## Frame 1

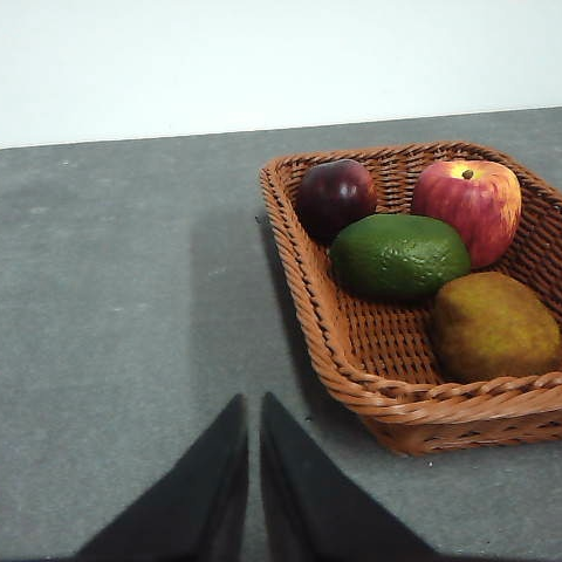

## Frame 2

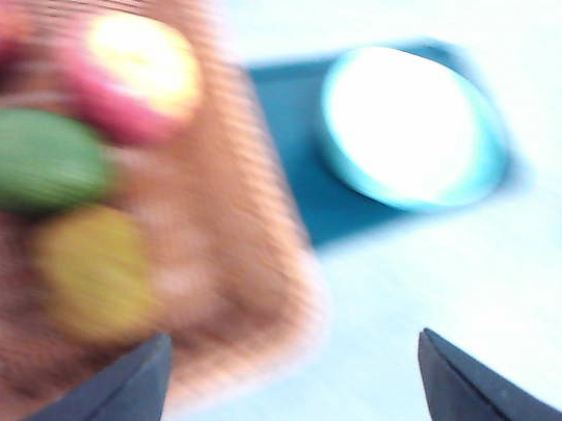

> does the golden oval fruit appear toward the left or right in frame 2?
left
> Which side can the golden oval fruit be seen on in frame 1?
right
